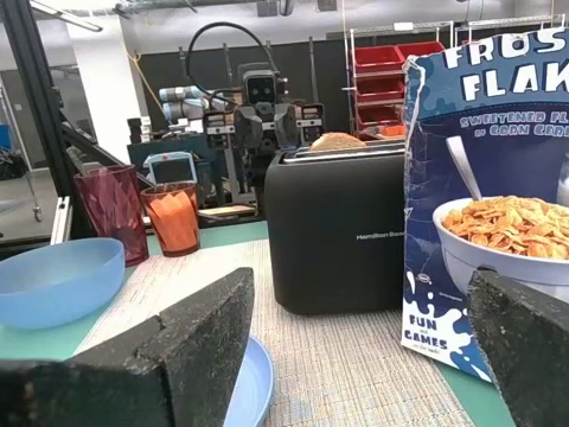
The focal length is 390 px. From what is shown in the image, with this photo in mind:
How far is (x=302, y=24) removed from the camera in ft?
14.63

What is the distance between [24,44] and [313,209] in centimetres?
60.1

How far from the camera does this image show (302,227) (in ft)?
1.27

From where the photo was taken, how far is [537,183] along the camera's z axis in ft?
0.87

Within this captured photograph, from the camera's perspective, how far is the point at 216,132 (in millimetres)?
594

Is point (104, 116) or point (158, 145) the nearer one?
point (158, 145)

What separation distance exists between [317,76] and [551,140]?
433.4 centimetres

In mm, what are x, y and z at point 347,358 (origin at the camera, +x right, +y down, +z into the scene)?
(61, 137, 356)

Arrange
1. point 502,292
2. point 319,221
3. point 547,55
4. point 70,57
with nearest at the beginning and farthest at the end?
point 502,292, point 547,55, point 319,221, point 70,57

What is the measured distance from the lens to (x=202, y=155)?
281.5 centimetres

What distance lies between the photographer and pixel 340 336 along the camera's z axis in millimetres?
391

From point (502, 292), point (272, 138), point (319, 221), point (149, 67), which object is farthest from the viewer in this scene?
point (149, 67)

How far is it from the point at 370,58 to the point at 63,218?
12.475ft

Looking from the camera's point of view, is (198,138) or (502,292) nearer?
(502,292)

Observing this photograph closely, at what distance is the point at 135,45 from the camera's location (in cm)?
461.3

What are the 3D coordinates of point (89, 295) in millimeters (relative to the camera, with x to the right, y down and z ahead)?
(-240, 102, 495)

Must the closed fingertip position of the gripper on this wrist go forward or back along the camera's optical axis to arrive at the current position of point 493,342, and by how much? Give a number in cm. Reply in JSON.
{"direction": "back", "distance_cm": 2.2}

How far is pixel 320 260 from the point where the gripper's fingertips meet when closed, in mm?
290

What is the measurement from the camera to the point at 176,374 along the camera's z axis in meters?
0.06

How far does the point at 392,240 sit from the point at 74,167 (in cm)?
59.1

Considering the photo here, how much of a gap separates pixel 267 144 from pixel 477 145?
366 millimetres

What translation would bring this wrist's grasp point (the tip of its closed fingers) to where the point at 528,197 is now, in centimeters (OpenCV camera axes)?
(16.4, -3.1, 16.5)

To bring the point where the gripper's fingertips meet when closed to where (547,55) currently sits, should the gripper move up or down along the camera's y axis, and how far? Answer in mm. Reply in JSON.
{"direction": "up", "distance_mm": 130}

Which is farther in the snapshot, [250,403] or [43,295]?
[43,295]

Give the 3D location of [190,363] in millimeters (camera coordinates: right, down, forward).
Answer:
(-16, 26, 68)

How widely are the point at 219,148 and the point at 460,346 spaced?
440 millimetres

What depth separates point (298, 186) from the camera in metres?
0.38
